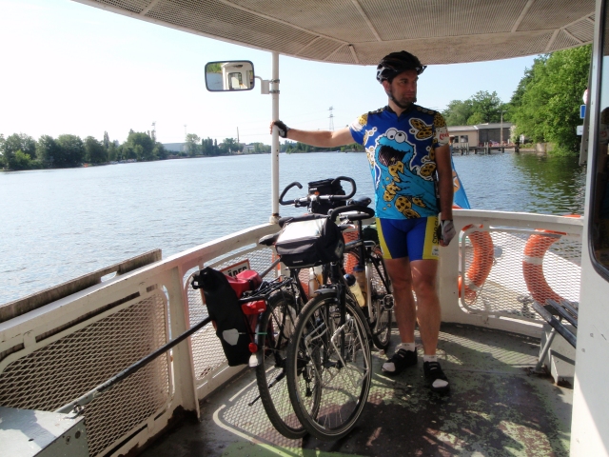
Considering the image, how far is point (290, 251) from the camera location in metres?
2.38

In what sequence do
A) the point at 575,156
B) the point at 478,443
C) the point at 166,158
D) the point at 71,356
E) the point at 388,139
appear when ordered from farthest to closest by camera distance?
the point at 166,158 → the point at 575,156 → the point at 388,139 → the point at 478,443 → the point at 71,356

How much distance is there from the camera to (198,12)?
291 centimetres

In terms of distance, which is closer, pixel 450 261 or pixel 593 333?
pixel 593 333

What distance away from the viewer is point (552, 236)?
3656mm

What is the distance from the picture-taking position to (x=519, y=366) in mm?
3418

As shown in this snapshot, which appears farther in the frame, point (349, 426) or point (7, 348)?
point (349, 426)

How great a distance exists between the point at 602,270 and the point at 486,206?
20296 millimetres

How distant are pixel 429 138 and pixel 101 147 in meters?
48.5

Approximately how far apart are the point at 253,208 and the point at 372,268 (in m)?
13.8

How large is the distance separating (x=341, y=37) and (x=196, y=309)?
236 cm

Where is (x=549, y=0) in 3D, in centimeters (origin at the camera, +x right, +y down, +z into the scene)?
(160, -149, 319)

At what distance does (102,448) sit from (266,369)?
2.88 ft

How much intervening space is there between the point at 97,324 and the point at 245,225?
37.5 ft

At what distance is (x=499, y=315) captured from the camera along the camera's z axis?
13.2 ft

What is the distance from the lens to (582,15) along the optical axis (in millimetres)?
3467

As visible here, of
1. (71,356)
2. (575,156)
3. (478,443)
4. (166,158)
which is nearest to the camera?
(71,356)

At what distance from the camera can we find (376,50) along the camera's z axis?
424 cm

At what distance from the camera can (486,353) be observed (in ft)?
11.9

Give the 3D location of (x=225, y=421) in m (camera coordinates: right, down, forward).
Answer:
(-0.46, 1.12, 2.84)

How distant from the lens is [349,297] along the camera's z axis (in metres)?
2.72

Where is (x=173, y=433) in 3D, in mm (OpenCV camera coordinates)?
(-725, 1137, 2707)

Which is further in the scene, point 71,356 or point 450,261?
point 450,261
